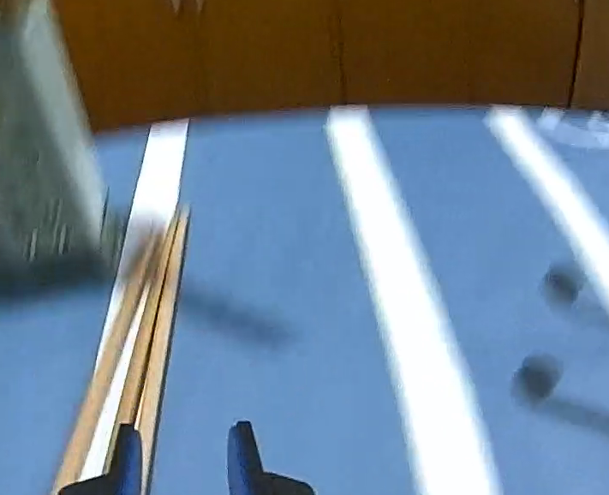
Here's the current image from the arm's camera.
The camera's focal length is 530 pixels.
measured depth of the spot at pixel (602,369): 9 inches.
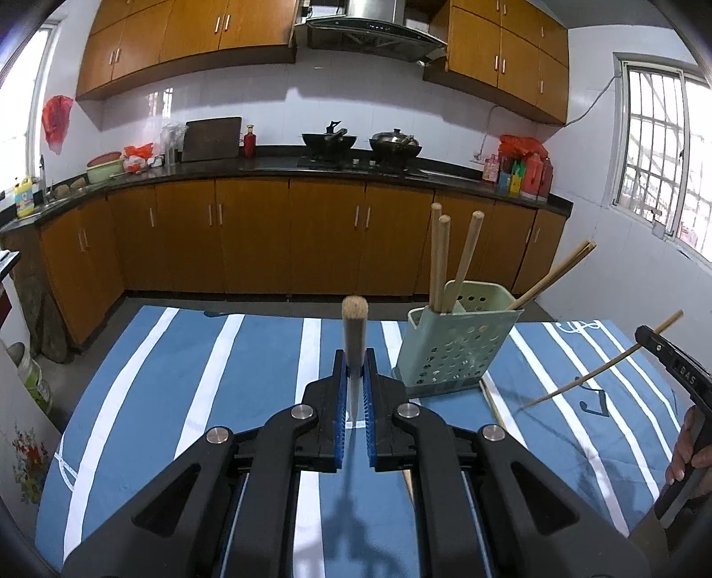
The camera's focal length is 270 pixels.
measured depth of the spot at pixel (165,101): 49 inches.
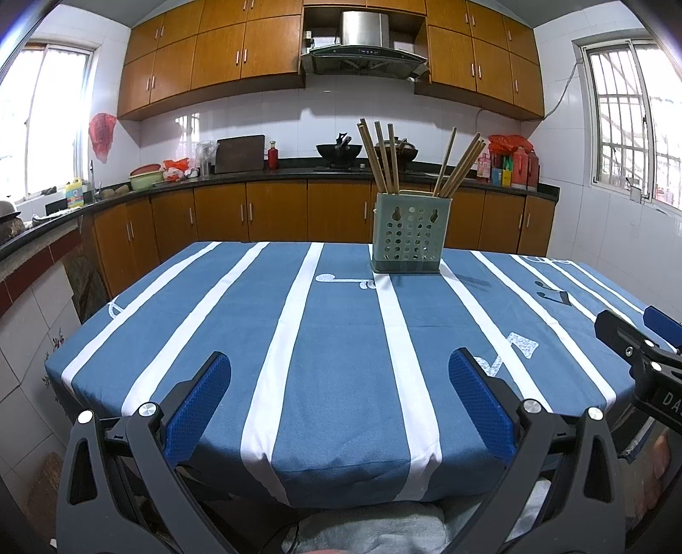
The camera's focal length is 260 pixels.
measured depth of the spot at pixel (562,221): 58 inches.
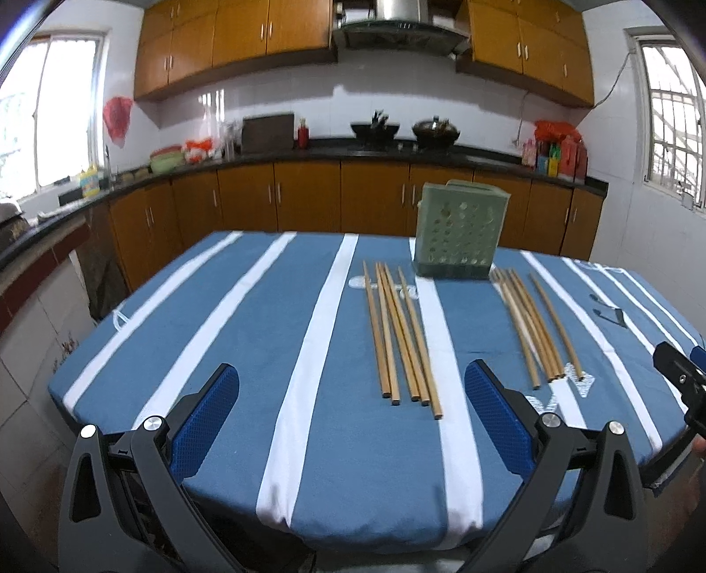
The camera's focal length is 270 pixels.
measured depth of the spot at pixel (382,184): 56 inches.
